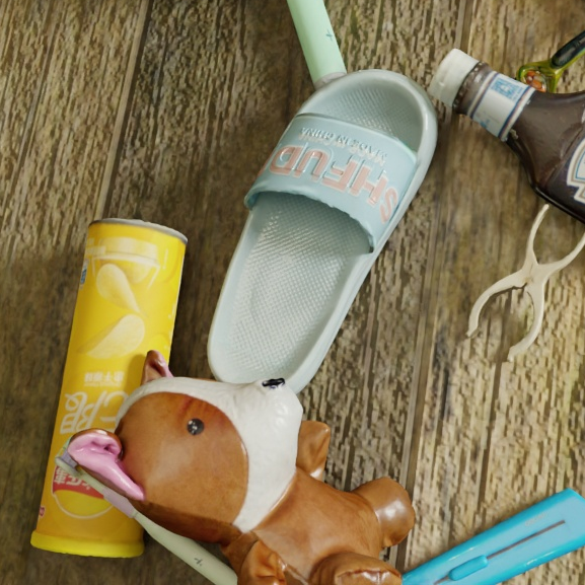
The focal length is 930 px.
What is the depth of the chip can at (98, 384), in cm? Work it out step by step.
Opposite edges: (135, 219), (88, 557)
Physical span across the view ~ 22.7 cm
Span in the image = sqrt((135 - 88)**2 + (557 - 219)**2) = 341 px
Depth = focal length * physical span / span in the image = 930 * 22.7 / 341 = 61.9 cm
